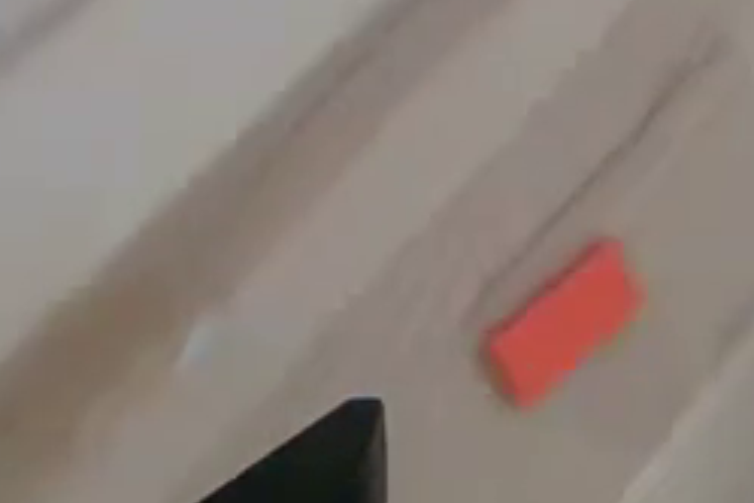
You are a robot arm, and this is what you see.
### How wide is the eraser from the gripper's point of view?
Roughly 2.2 cm.

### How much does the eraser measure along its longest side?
Roughly 4.8 cm.

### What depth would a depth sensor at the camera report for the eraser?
Roughly 25.4 cm.

